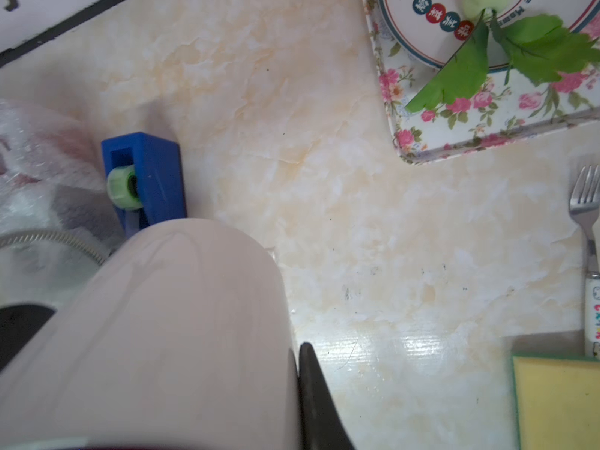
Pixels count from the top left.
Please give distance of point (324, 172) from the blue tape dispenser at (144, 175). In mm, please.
Roughly 203 mm.
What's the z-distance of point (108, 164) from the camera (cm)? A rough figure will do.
Roughly 28 cm.
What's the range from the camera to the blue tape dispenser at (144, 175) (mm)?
Roughly 273 mm.
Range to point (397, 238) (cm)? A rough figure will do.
Roughly 29 cm.
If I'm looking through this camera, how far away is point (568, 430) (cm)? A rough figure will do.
Roughly 25 cm.
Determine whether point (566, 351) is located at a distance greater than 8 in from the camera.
Yes.
